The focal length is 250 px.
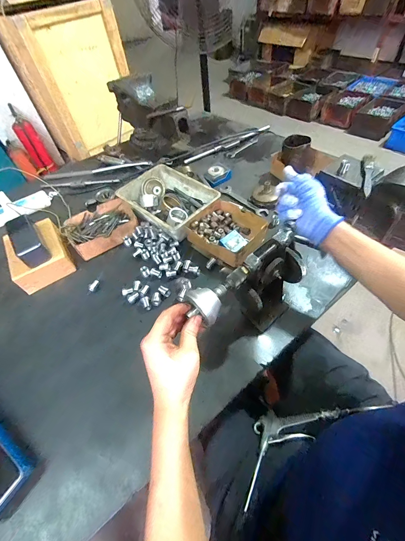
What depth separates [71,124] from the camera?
5.921ft

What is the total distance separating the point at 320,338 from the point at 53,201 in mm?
874

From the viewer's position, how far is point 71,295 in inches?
23.57

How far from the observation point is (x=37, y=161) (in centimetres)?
195.0

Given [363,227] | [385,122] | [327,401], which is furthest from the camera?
[385,122]

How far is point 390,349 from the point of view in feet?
3.308

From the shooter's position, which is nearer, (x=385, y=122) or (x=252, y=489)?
(x=252, y=489)

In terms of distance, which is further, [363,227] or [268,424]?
[363,227]

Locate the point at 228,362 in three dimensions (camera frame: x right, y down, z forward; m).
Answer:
(0.047, 0.166, 0.459)

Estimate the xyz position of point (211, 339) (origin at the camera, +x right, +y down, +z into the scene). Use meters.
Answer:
(0.018, 0.131, 0.478)

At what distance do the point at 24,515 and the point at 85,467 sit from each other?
8.9 cm

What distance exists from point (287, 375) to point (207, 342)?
0.229 metres

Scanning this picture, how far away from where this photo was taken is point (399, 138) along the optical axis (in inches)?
74.11

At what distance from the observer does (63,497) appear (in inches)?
14.19

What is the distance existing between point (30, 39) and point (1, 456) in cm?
212.1

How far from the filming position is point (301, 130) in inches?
92.46

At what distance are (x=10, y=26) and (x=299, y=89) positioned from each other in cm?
218.2

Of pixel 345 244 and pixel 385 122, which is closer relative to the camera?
pixel 345 244

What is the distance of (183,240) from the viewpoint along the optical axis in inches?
25.13

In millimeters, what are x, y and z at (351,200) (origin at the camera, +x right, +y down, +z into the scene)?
(340, -161, 578)

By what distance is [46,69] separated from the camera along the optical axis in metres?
1.637

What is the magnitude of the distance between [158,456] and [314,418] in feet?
1.157

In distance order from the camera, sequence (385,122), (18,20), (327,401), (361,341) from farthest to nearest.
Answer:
1. (385,122)
2. (18,20)
3. (361,341)
4. (327,401)
